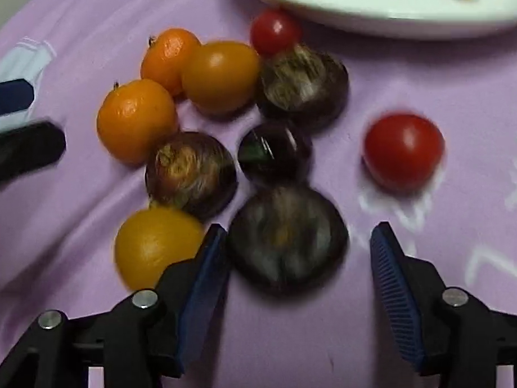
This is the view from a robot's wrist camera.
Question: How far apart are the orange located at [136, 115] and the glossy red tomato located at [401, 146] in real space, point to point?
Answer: approx. 110 millimetres

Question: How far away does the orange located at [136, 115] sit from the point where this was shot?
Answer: approx. 139 millimetres

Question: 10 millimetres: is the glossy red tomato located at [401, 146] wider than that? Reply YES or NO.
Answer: YES

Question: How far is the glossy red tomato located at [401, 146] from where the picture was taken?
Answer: approx. 119 millimetres

